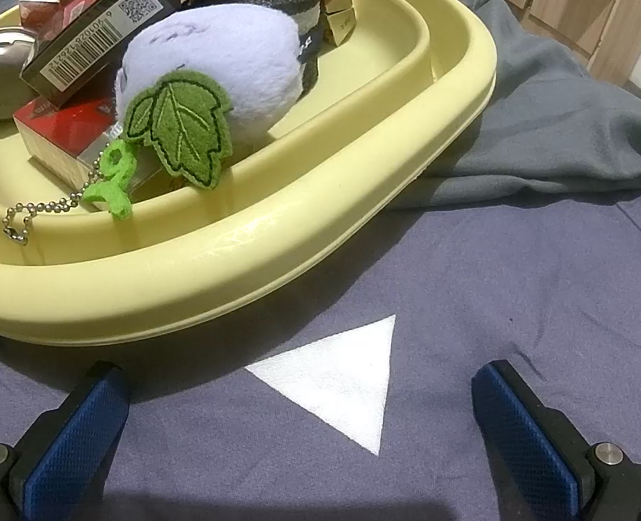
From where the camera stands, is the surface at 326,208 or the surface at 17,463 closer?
The surface at 17,463

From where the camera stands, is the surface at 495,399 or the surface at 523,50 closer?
The surface at 495,399

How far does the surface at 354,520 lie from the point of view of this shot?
Approximately 9.6 cm

